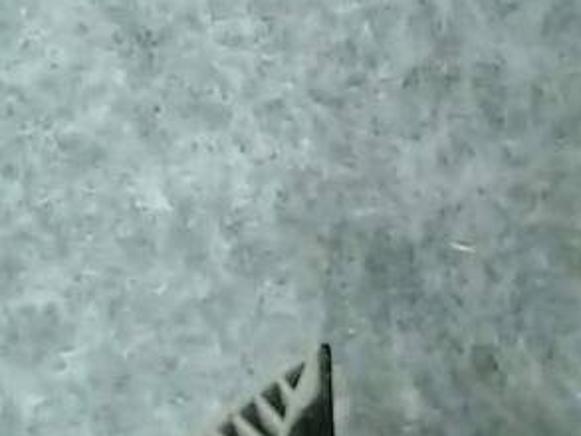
> Where along the depth axis is pixel [179, 417], counting from the camera? (in cm)
14 cm
> Measure the grey counter near [193, 26] to pixel [179, 417], straight line. (in cm)
6 cm
> camera to the grey counter near [193, 26] distance pls
(in cm)
14 cm
> What distance separates pixel [163, 405] from the camera? (in cm)
14 cm
> Let me know the depth of pixel [520, 250]. (in cm)
13 cm
